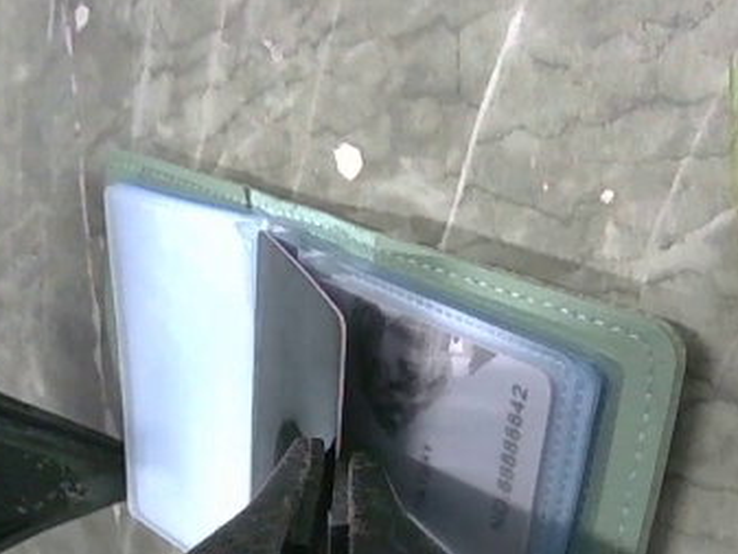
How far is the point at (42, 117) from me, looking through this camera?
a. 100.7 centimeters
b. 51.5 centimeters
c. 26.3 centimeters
c.
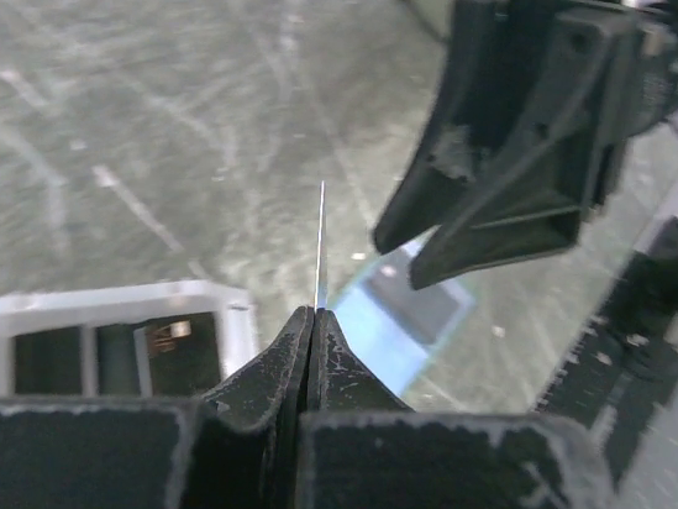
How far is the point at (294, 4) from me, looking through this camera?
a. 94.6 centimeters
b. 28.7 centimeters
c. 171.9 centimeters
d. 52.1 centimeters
d.
